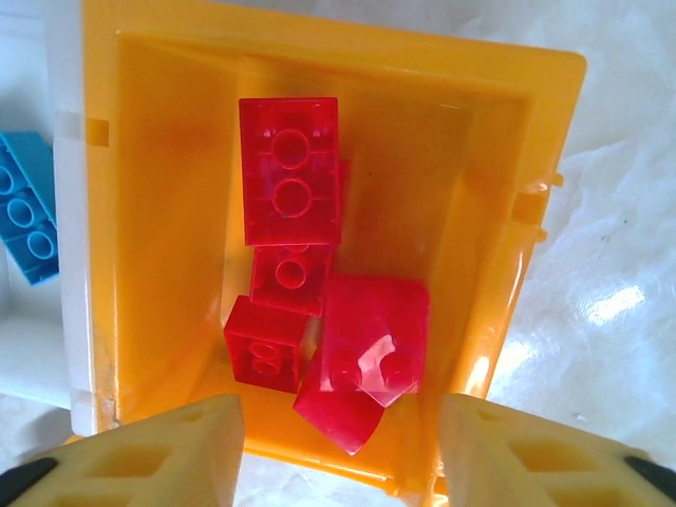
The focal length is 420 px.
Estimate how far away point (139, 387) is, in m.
0.151
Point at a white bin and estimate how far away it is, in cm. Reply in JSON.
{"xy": [69, 264], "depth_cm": 12.5}
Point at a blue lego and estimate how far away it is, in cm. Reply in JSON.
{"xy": [26, 206], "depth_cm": 18.4}
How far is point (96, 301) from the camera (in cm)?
12.8
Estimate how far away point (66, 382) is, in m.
0.193
